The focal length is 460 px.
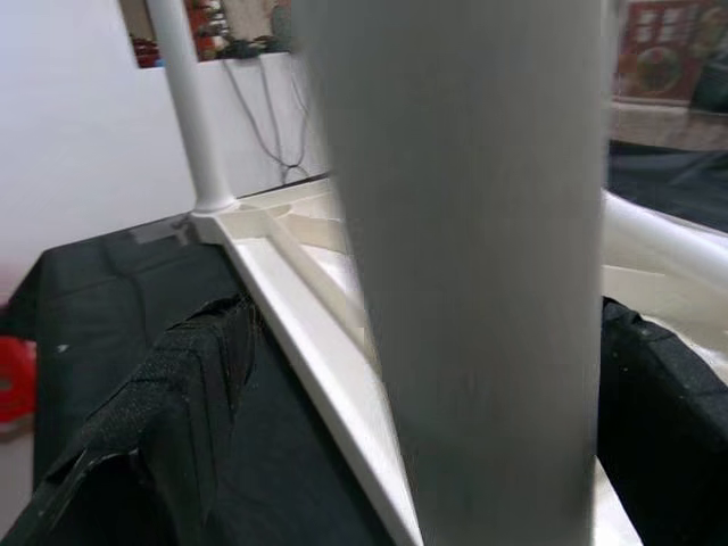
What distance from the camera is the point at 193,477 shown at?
0.226 ft

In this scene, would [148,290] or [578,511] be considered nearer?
[578,511]

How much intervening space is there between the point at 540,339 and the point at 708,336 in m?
0.26

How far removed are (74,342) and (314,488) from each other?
23.0cm

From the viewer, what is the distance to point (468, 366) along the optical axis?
63 mm

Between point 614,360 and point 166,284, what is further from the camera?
point 166,284

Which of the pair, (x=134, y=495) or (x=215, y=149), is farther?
(x=215, y=149)

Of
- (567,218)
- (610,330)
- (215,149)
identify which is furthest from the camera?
(215,149)

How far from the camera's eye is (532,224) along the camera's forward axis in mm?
55

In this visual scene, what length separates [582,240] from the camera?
0.06 metres

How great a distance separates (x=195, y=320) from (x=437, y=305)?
0.168ft

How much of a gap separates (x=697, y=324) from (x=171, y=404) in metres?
0.30

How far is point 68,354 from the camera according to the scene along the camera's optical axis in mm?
313

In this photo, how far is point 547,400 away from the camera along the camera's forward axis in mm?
65

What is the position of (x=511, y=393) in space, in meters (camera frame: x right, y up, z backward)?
(0.021, -0.017, -0.063)

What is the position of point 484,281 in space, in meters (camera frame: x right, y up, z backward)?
(0.015, -0.002, -0.057)

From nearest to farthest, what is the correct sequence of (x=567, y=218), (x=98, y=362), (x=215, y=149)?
1. (x=567, y=218)
2. (x=98, y=362)
3. (x=215, y=149)

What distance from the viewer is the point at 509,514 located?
7.4cm

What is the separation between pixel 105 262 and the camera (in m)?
0.45

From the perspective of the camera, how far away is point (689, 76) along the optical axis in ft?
2.84

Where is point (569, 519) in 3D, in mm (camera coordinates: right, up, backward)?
(35, -42, -77)

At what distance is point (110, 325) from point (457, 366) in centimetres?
34.9
